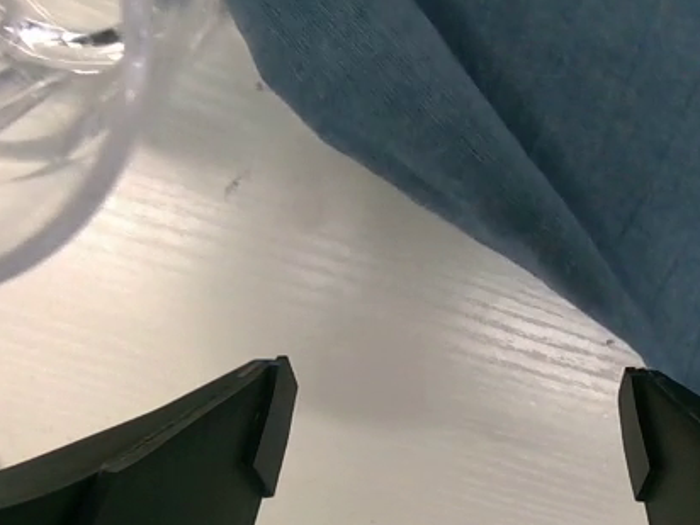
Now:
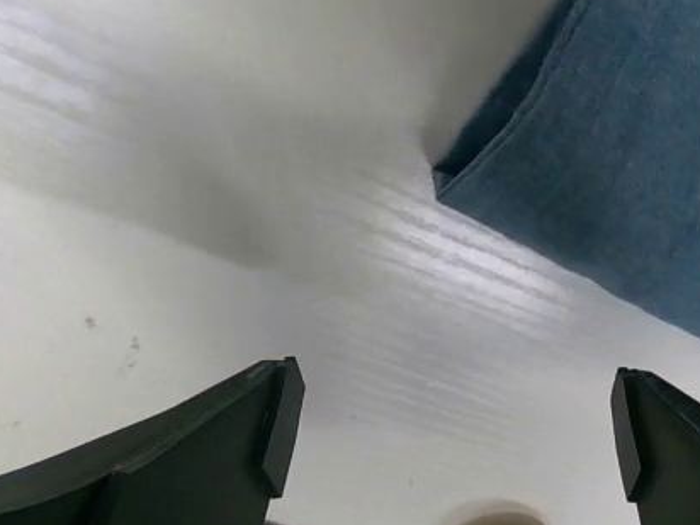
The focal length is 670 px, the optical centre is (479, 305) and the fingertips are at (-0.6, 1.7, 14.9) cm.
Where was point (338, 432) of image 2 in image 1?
out of view
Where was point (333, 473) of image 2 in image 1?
out of view
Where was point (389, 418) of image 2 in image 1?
[405, 521]
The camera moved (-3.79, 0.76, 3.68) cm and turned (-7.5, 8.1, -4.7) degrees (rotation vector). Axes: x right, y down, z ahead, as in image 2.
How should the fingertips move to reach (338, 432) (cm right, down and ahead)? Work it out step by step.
Match in image 1: out of view, so can't triangulate
Estimated depth ~ 20.2 cm
Right of the camera = (x - centre x) * depth / focal length = (338 - 479) * 20.2 / 670 = -4.3 cm
Down from the camera = (y - centre y) * depth / focal length = (432 - 305) * 20.2 / 670 = 3.8 cm
Offset = (right, down, depth) - fingertips = (-4.3, 3.8, 20.2) - (-0.6, 1.7, 14.9) = (-3.7, 2.1, 5.3) cm
Between the fingers? no
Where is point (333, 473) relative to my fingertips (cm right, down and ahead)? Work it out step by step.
Match in image 1: out of view, so can't triangulate
Estimated depth ~ 21.3 cm
Right of the camera = (x - centre x) * depth / focal length = (333 - 479) * 21.3 / 670 = -4.6 cm
Down from the camera = (y - centre y) * depth / focal length = (473 - 305) * 21.3 / 670 = 5.3 cm
Offset = (right, down, depth) - fingertips = (-4.6, 5.3, 21.3) - (-0.6, 1.7, 14.9) = (-4.0, 3.6, 6.4) cm
Between the fingers? no
